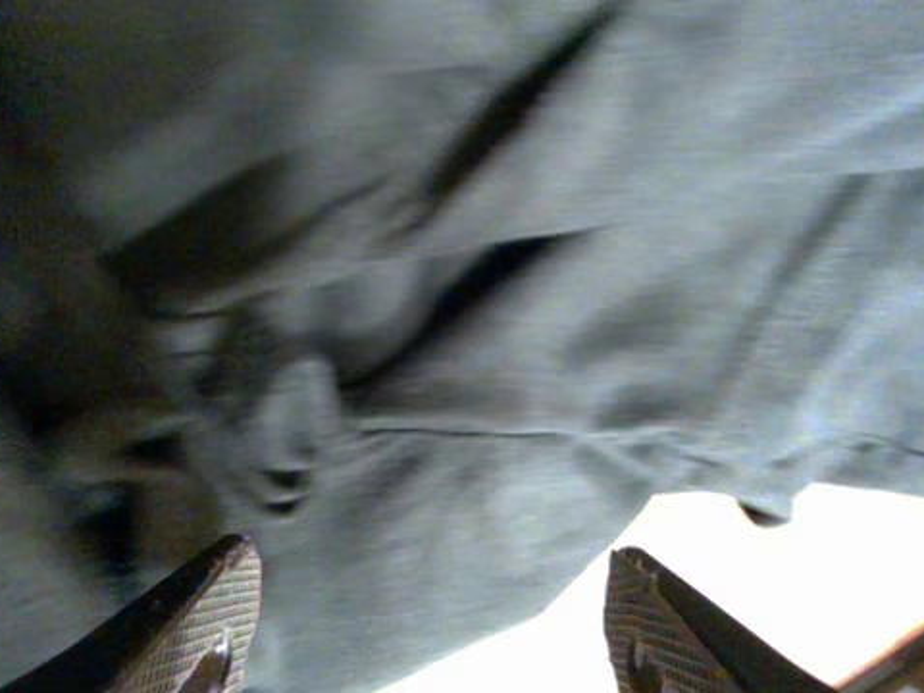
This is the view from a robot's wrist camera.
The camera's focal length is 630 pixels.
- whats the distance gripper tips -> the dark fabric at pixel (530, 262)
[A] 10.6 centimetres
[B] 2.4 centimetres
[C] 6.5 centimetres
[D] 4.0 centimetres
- [C]
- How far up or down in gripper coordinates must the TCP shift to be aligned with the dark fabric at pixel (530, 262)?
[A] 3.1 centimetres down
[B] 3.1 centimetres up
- [B]
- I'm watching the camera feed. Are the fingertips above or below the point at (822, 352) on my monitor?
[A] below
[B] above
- [A]
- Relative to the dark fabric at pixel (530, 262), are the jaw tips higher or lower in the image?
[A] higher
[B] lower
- [B]
